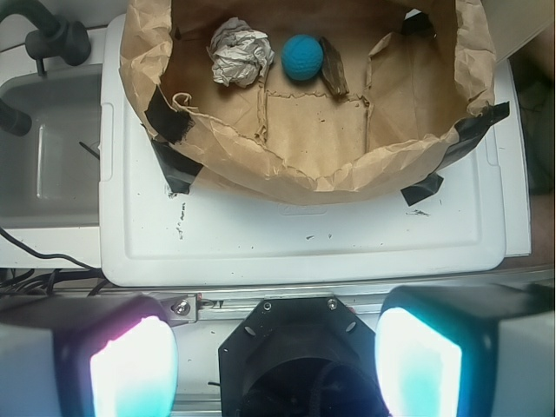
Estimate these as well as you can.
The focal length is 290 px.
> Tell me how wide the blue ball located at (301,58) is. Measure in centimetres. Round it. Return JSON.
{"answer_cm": 4}
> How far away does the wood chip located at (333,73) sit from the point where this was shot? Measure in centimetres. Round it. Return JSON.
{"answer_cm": 28}
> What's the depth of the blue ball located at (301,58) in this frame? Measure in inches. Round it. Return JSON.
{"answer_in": 10}
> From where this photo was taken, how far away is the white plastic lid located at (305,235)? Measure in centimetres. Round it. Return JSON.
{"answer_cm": 29}
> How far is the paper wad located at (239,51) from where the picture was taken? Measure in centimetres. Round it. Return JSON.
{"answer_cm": 26}
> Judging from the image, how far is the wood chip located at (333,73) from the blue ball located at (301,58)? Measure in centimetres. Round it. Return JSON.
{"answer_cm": 4}
